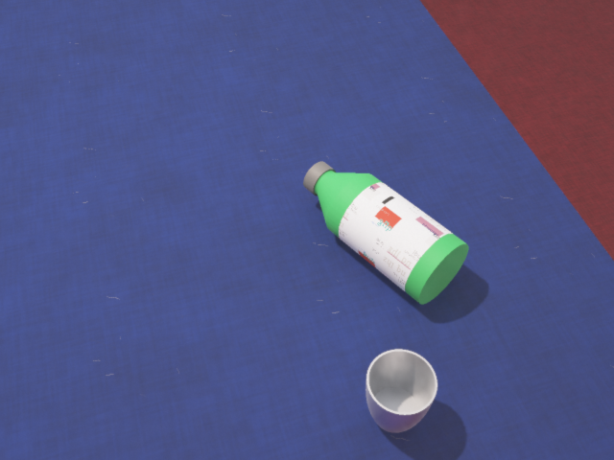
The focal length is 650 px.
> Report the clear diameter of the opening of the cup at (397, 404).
5 cm
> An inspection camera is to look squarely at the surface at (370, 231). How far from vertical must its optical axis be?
50°
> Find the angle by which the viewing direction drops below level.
52°
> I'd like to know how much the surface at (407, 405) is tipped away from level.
0°
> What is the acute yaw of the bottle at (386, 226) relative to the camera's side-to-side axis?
47°
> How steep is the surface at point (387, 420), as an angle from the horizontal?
85°
